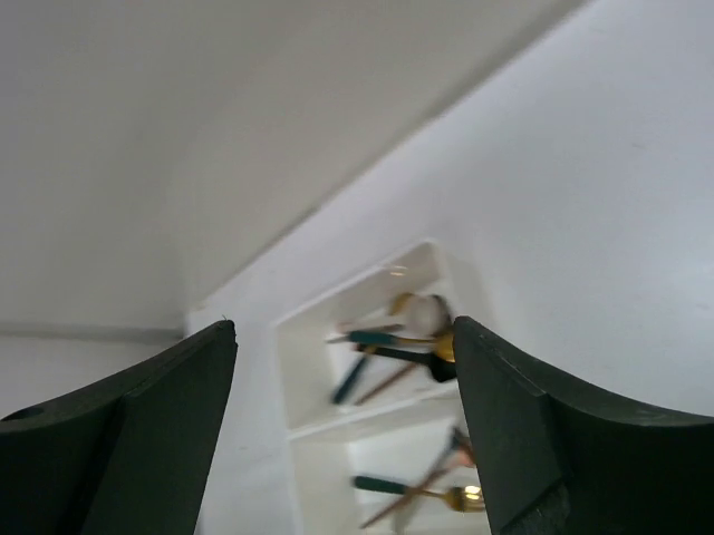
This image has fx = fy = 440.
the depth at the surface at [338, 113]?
52.4 cm

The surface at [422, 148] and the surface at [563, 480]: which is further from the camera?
the surface at [422, 148]

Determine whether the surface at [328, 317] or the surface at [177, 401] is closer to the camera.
the surface at [177, 401]

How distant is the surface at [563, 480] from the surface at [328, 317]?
50.5 cm

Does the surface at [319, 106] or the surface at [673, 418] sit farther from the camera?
the surface at [319, 106]

